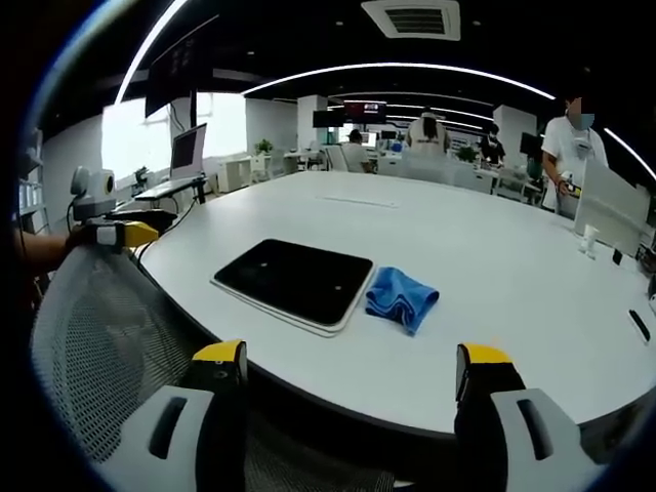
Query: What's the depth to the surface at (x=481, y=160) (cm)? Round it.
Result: About 296 centimetres
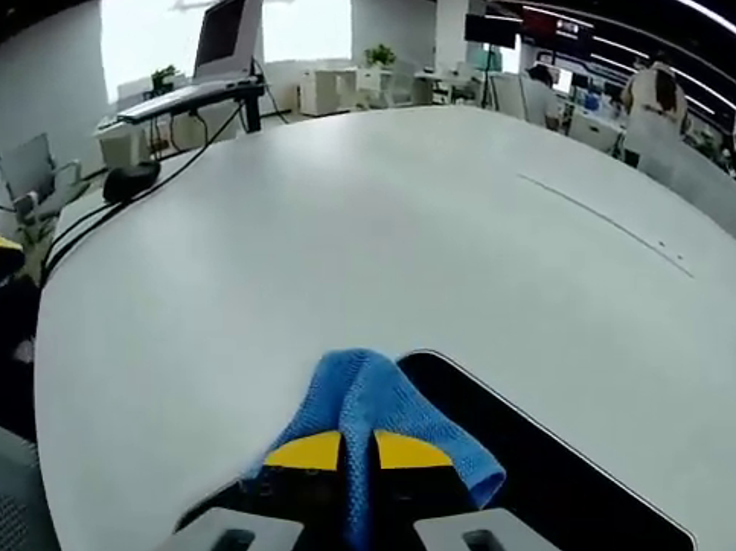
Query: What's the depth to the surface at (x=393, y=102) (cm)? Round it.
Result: About 306 centimetres
